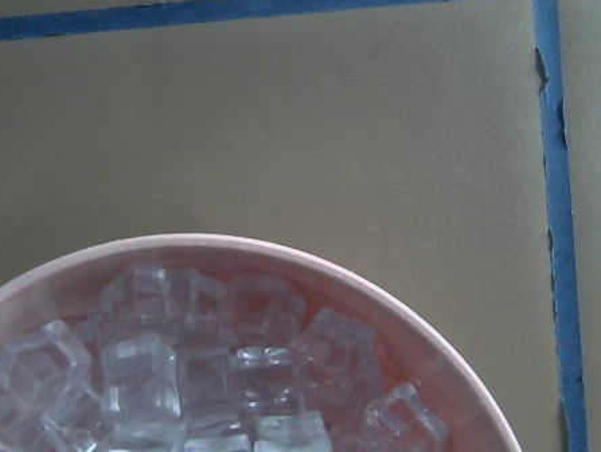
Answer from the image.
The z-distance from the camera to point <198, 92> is 27.1 cm.
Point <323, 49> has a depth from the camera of 27.2 cm.
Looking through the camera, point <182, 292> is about 21.1 cm away.
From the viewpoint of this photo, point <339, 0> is 27.2 cm away.
